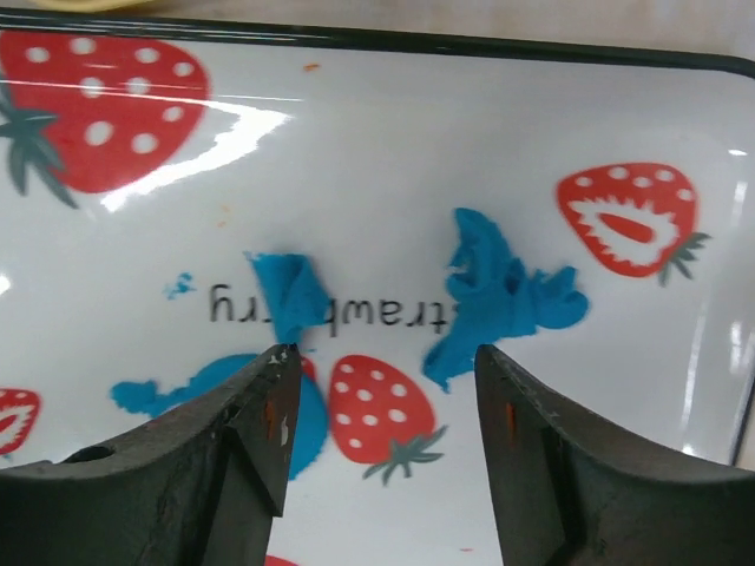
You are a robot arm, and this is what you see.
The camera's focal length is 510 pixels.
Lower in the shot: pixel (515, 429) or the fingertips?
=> pixel (515, 429)
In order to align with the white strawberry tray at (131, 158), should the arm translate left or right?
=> left
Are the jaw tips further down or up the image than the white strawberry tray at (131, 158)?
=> down
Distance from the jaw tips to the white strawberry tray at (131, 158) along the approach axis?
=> 7.9 cm
